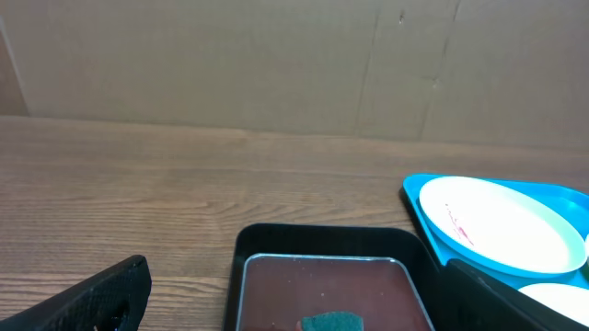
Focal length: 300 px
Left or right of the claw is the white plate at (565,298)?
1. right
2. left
1

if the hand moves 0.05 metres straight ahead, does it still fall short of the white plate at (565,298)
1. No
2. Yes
2

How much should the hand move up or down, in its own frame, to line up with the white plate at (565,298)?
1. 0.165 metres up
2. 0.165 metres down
2

